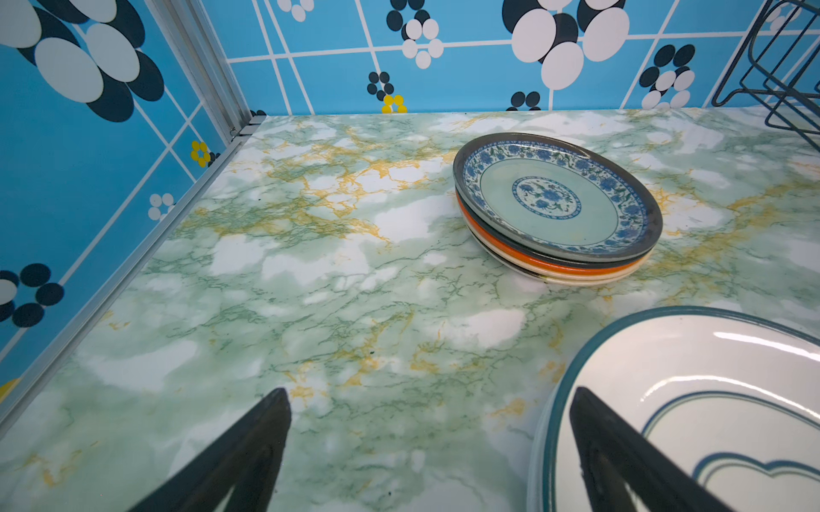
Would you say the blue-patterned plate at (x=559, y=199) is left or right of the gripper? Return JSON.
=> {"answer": "right"}
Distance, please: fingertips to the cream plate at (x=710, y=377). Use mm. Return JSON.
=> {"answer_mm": 140}
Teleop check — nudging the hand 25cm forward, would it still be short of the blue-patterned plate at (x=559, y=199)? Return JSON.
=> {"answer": false}
